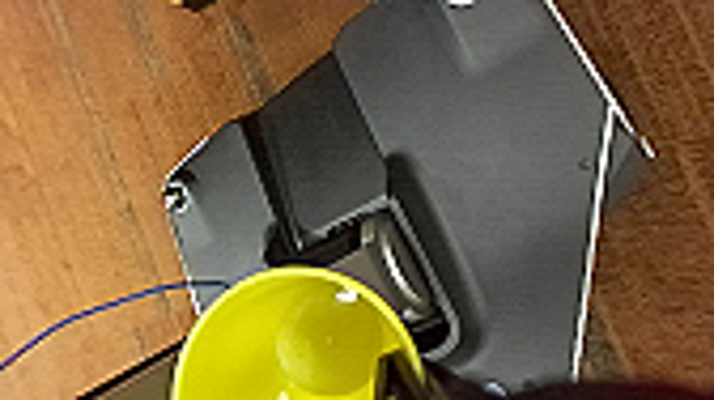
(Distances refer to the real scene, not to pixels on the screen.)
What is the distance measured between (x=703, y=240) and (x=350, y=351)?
64.3cm

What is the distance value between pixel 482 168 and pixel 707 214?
16.03 inches

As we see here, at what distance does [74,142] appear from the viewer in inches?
49.42

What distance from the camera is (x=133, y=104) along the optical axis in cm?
109.2

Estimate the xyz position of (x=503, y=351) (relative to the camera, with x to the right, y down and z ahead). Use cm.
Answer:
(15.1, 15.5, 39.3)

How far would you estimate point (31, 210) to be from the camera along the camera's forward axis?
144.5cm

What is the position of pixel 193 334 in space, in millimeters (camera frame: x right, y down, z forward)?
(-61, 50, 143)

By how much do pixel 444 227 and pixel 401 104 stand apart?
5.96 inches

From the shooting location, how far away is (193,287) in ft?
2.011

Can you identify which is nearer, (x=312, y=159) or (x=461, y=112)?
(x=461, y=112)

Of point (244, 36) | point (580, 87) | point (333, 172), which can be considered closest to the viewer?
point (580, 87)

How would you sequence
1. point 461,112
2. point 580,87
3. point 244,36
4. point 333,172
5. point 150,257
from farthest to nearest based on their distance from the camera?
point 150,257, point 244,36, point 333,172, point 461,112, point 580,87

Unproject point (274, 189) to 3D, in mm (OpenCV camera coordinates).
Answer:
(-122, -16, 574)

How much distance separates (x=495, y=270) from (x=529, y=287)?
0.115 feet

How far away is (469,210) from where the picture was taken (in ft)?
1.338

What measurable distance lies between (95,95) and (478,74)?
1208 mm

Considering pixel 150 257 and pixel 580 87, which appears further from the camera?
pixel 150 257

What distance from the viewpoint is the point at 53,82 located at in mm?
1262

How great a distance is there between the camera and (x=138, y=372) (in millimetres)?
225

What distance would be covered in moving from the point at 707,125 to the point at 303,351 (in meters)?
0.659

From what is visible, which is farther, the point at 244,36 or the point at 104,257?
the point at 104,257

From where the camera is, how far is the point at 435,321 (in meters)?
0.425

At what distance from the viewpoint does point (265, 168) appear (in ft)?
1.915
